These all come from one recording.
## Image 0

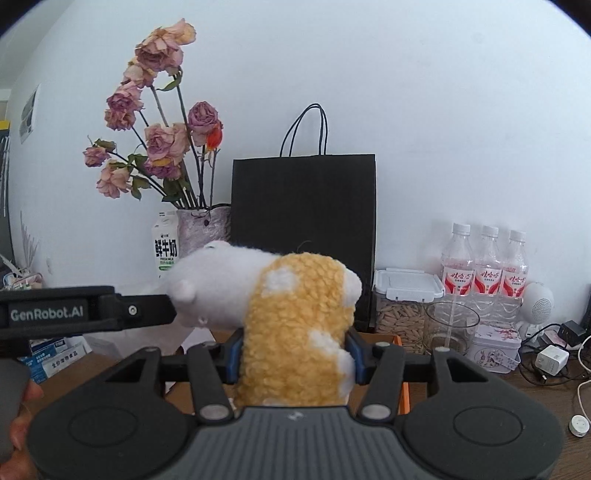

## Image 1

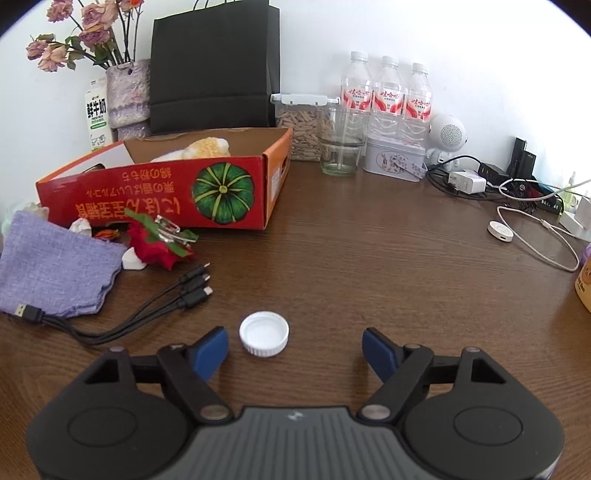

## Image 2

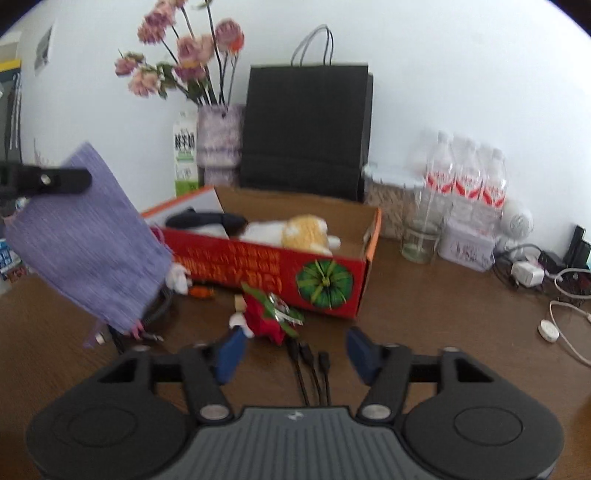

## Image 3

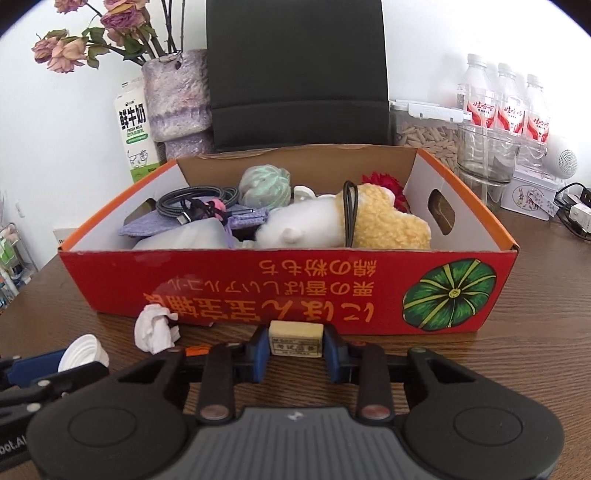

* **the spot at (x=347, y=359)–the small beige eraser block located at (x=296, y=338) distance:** 2.1 in
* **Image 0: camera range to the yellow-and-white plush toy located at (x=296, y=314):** 4.5 in
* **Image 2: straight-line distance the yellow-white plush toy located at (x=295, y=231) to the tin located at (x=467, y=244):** 12.7 in
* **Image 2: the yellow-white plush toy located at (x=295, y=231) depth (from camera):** 13.1 in
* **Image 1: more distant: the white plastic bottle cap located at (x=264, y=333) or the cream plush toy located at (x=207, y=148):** the cream plush toy
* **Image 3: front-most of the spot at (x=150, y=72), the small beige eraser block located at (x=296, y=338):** the small beige eraser block located at (x=296, y=338)
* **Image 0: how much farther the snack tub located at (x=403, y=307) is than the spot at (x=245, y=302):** 10.9 in
